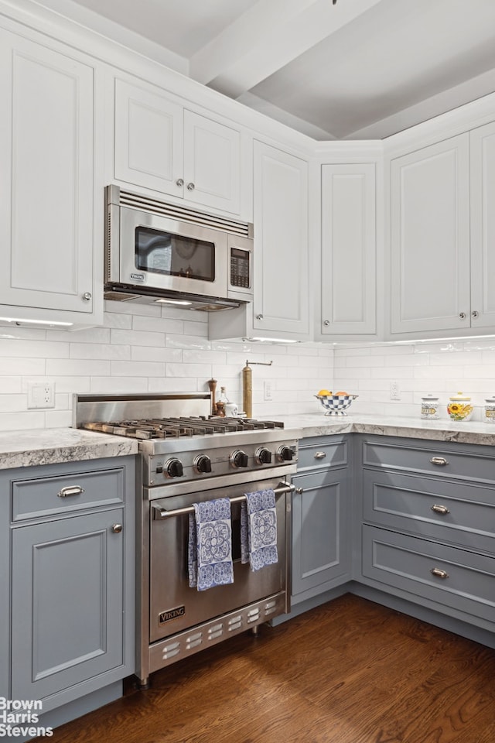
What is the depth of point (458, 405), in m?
2.87
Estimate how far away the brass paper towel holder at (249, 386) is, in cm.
302.3
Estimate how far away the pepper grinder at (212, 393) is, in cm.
288.9
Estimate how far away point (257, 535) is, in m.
2.21
